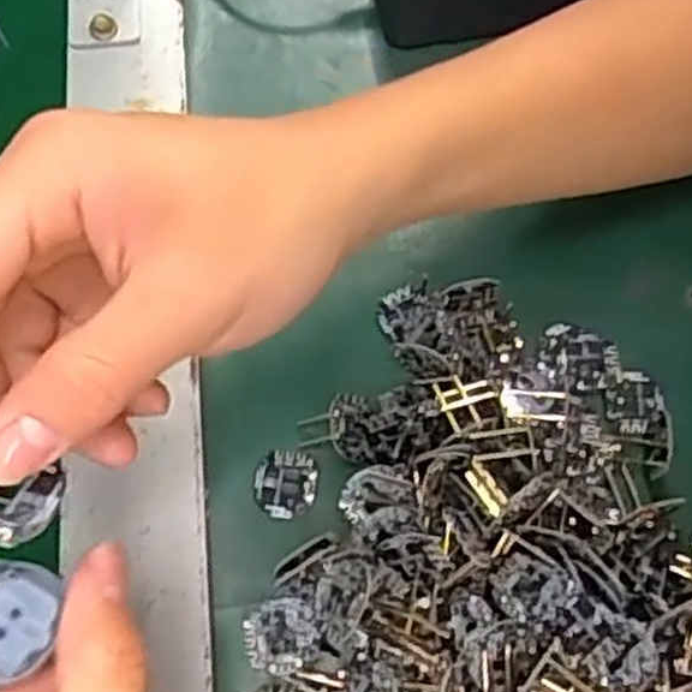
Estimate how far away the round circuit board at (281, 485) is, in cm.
34.4
